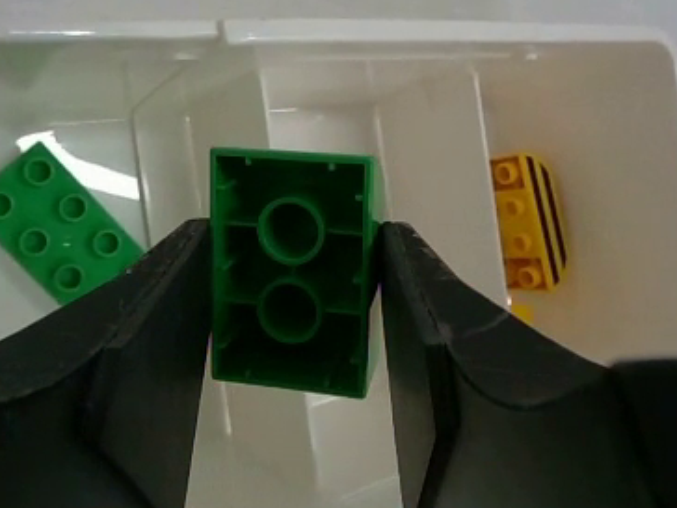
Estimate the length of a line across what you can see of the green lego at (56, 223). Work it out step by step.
Physical size ≈ 3.0 cm
Endpoints: (17, 261), (89, 193)
Size in the image = √((89 − 17)² + (261 − 193)²) = 99 px
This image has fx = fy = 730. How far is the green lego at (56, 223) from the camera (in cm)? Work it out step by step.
Depth = focal length × physical size / size in the image = 730 × 3.0 / 99 = 22.1 cm
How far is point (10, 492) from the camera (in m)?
0.056
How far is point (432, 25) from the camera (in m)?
0.225
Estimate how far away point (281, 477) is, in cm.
23.1
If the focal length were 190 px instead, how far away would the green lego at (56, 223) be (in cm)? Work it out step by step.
Depth = focal length × physical size / size in the image = 190 × 3.0 / 99 = 5.8 cm
